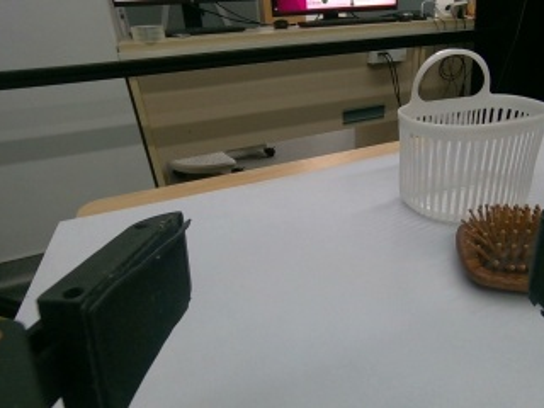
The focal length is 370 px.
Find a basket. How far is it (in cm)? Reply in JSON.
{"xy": [471, 138], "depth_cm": 28.8}
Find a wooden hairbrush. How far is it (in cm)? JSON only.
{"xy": [497, 233], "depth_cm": 27.5}
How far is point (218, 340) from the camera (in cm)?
22.8
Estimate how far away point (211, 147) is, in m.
1.450
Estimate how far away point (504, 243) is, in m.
0.265
